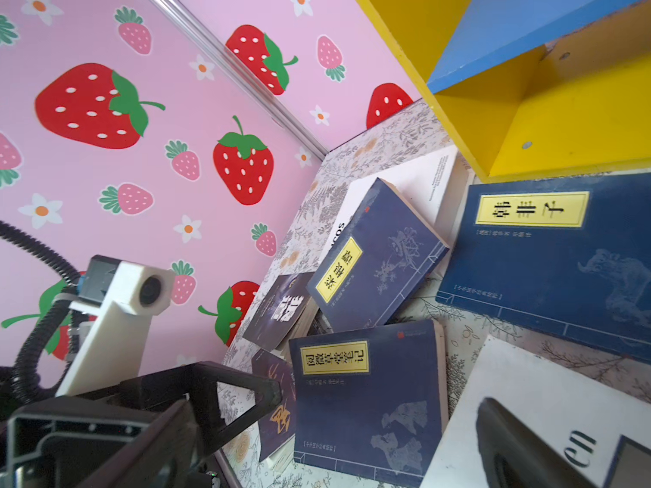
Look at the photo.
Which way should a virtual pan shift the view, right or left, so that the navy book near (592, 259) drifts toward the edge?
left

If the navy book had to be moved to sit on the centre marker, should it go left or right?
left

